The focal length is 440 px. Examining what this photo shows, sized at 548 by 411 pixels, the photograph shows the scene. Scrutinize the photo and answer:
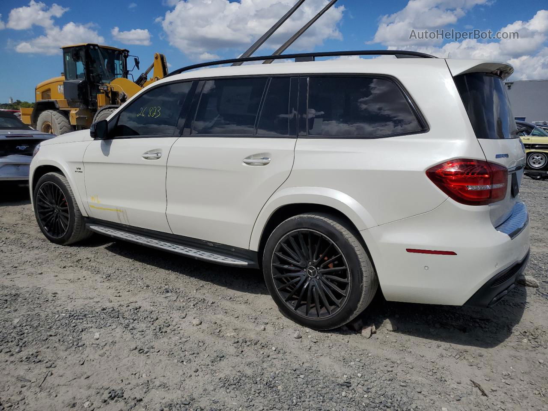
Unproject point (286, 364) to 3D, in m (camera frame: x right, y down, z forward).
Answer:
(0.08, 1.01, 2.80)

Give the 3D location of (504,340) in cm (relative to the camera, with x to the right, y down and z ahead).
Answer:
(163, 95, 311)

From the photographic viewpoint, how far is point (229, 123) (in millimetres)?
3580

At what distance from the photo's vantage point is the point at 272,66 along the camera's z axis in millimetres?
3518

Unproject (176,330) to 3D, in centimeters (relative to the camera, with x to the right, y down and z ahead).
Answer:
(-70, 90, 318)

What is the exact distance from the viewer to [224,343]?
3.04m

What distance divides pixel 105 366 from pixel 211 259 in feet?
3.73

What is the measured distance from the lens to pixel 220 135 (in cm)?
358

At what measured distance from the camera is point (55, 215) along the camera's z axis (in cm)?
503

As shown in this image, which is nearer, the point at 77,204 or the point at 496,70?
the point at 496,70

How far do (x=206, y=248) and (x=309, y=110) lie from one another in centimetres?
143

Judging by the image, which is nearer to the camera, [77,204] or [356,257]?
[356,257]

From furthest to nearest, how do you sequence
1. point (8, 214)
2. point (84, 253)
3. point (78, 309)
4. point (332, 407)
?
point (8, 214) → point (84, 253) → point (78, 309) → point (332, 407)

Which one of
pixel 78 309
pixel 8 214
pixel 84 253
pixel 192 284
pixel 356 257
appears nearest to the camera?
pixel 356 257

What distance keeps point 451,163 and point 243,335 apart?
182 centimetres

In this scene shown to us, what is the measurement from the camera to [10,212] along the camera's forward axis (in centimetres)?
675

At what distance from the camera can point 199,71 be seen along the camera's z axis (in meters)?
3.97

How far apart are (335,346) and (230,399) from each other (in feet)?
2.92

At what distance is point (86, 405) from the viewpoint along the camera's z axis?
2.36 meters

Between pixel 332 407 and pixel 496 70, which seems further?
pixel 496 70

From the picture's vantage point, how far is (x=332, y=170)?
2.94 m

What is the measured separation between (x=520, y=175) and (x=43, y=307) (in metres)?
3.76

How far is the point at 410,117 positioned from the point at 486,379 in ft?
5.45
